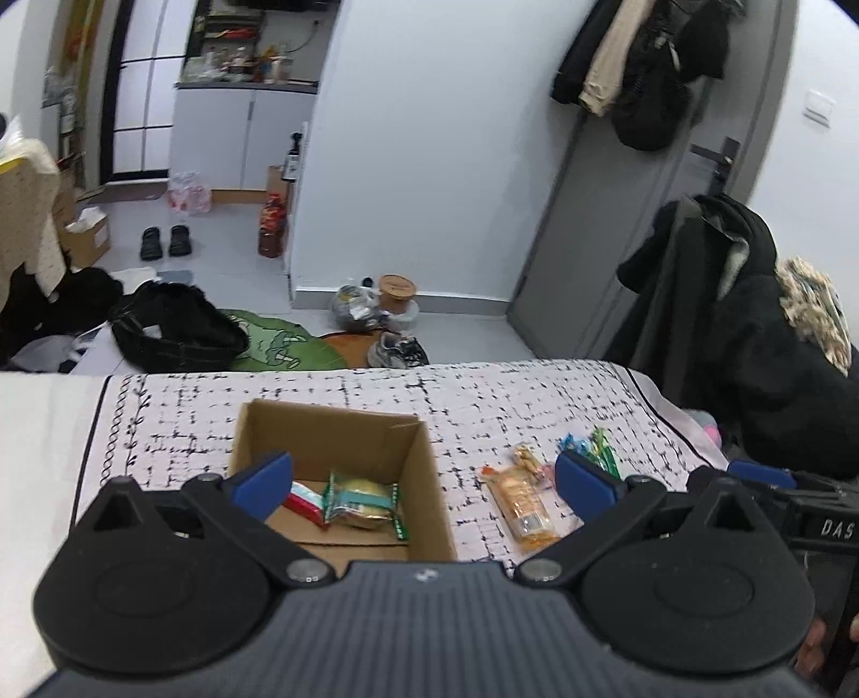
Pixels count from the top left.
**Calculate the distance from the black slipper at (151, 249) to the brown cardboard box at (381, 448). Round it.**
About 1.67 m.

